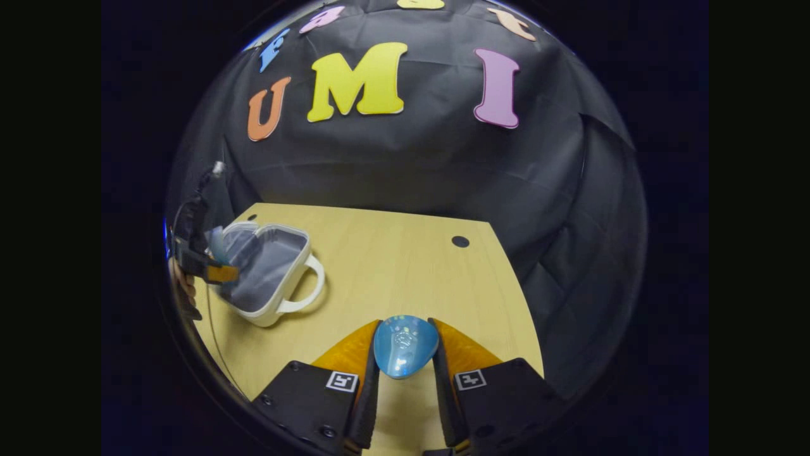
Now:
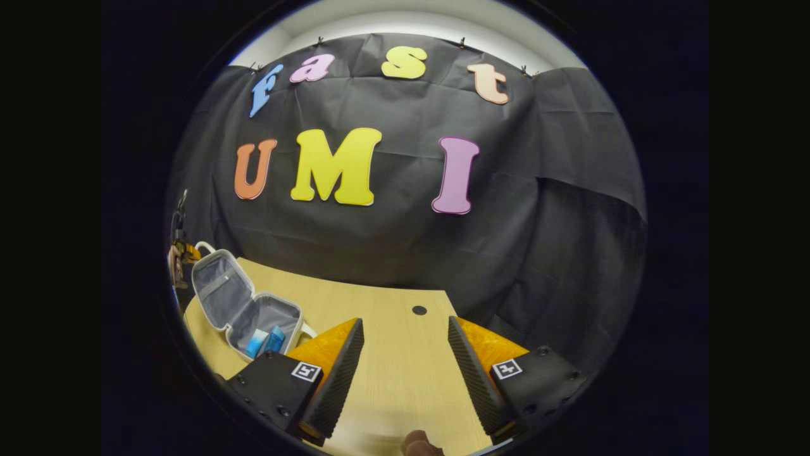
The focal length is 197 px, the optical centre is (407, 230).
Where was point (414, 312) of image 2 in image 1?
[454, 243]
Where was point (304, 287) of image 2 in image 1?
[322, 219]
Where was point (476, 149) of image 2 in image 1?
[515, 66]
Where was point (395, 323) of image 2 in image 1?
[430, 257]
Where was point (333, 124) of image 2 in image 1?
[350, 46]
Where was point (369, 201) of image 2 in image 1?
[399, 108]
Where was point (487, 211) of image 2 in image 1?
[535, 134]
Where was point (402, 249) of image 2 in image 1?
[439, 167]
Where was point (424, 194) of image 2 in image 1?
[464, 98]
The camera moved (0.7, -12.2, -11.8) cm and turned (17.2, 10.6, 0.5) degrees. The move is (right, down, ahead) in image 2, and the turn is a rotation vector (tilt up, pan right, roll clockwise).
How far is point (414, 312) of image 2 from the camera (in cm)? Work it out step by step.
Same point in image 1: (454, 243)
Lens distortion: too large to triangulate
Estimated depth ~ 65.1 cm
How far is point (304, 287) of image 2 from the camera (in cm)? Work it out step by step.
Same point in image 1: (322, 219)
Lens distortion: too large to triangulate
Estimated depth ~ 67.0 cm
